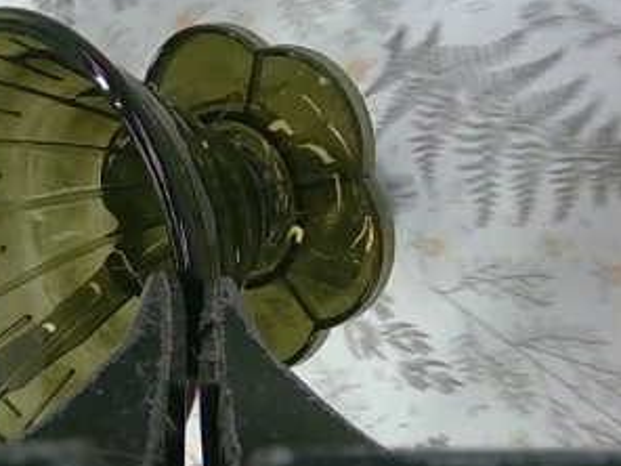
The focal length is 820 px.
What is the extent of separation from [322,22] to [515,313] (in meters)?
0.195

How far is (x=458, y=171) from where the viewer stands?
17.66 inches

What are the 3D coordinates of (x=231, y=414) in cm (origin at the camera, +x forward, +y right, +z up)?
(8.7, -0.8, -1.9)

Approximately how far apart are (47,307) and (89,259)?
1.8cm

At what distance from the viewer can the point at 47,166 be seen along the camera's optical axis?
211 millimetres

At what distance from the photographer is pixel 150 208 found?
223mm

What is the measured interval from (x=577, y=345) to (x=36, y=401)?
0.299m

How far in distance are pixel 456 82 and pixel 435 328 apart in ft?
0.432

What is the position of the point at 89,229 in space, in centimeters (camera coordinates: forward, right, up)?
(22.1, -6.1, 0.1)

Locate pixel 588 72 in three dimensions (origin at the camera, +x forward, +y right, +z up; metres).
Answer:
(0.434, 0.140, 0.082)

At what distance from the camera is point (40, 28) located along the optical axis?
0.156 meters

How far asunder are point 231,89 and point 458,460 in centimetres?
18.5

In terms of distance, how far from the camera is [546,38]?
44.1 cm

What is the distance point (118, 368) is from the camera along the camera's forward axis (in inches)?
3.93

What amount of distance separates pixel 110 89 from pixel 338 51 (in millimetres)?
340

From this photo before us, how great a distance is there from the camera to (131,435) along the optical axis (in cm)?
8.0

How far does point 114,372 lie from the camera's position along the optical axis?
9.8 centimetres

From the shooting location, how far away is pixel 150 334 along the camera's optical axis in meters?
0.111
